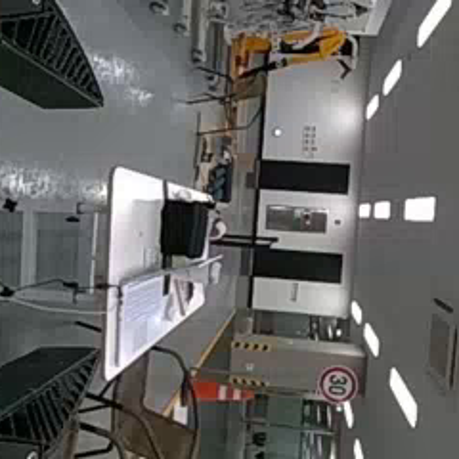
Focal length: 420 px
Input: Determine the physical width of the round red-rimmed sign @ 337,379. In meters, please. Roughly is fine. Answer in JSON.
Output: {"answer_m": 0.4}
